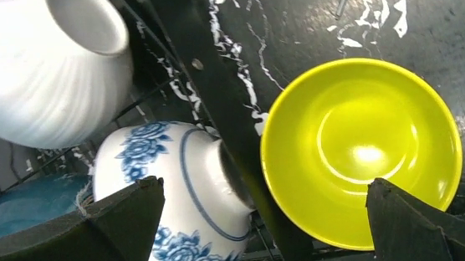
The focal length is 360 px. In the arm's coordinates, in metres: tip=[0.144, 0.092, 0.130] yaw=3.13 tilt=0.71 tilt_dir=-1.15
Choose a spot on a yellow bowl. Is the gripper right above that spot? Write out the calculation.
Yellow bowl: at (360, 125)
Where the gripper would land: (323, 132)
Offset right in the image ≈ 0.026 m
Offset up in the image ≈ 0.006 m
Image right, in the arm's axes = (cos(yaw), sin(yaw)) = (cos(3.13), sin(3.13)) = (-1.000, 0.012)
Image up, in the arm's axes = (-sin(yaw), cos(yaw)) = (-0.012, -1.000)
Move = offset right × image right + offset up × image up = 0.026 × (-1.000, 0.012) + 0.006 × (-0.012, -1.000) = (-0.026, -0.006) m
Goal = tip + move = (0.144, 0.092) + (-0.026, -0.006) = (0.118, 0.086) m
Distance to move = √((-0.026)² + (-0.006)²) = 0.027 m
Lined up (within 0.02 m)? 0.027 ≥ 0.02, so no
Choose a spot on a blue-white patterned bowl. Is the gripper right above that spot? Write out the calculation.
Blue-white patterned bowl: at (166, 150)
Where the gripper would land: (323, 132)
Offset right in the image ≈ -0.067 m
Offset up in the image ≈ 0.002 m
Image right, in the arm's axes = (cos(yaw), sin(yaw)) = (cos(3.13), sin(3.13)) = (-1.000, 0.012)
Image up, in the arm's axes = (-sin(yaw), cos(yaw)) = (-0.012, -1.000)
Move = offset right × image right + offset up × image up = -0.067 × (-1.000, 0.012) + 0.002 × (-0.012, -1.000) = (0.067, -0.003) m
Goal = tip + move = (0.144, 0.092) + (0.067, -0.003) = (0.211, 0.089) m
Distance to move = √(0.067² + (-0.003)²) = 0.067 m
Lined up (within 0.02 m)? 0.067 ≥ 0.02, so no
